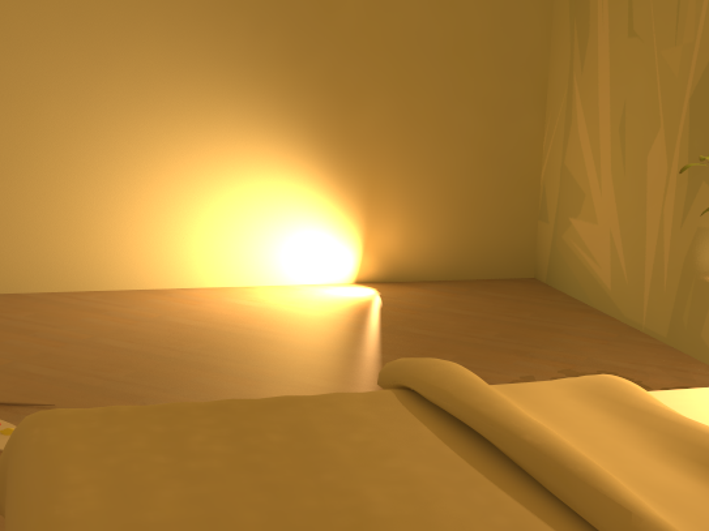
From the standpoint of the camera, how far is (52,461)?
1.85 m

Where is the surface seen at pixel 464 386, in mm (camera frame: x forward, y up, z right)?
(2083, -220, 199)

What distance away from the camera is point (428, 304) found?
485 cm

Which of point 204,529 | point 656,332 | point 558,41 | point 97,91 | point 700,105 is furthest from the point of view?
point 558,41

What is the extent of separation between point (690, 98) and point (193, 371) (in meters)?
2.01

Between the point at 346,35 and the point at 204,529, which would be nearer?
the point at 204,529

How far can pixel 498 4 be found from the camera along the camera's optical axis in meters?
5.14

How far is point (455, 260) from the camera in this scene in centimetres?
533

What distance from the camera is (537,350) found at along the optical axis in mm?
4190

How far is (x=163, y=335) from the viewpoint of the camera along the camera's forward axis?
4.23 m

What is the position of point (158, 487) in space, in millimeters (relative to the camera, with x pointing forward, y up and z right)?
(1756, -337, -297)

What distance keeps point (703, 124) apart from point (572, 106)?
103 cm

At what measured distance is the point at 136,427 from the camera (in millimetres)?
2016

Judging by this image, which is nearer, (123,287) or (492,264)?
(123,287)

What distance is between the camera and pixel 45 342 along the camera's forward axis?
13.5 ft

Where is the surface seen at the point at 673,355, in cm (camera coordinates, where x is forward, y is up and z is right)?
(417, -33, 116)

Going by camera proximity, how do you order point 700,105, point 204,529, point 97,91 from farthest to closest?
point 97,91, point 700,105, point 204,529

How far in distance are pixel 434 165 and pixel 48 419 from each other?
337 centimetres

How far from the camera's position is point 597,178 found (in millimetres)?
4841

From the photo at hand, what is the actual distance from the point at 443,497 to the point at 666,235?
111 inches

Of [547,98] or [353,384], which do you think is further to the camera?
[547,98]

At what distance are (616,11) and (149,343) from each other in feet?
7.43

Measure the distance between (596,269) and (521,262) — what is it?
609mm
